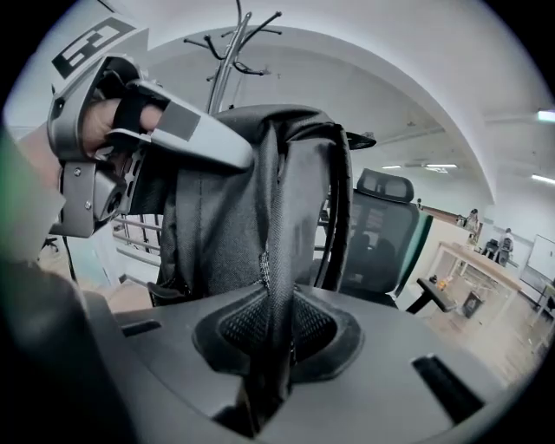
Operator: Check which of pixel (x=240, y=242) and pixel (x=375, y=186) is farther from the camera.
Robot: pixel (x=375, y=186)
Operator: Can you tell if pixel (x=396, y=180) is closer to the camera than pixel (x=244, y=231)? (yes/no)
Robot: no
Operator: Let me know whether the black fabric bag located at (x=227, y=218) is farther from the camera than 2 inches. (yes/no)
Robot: yes
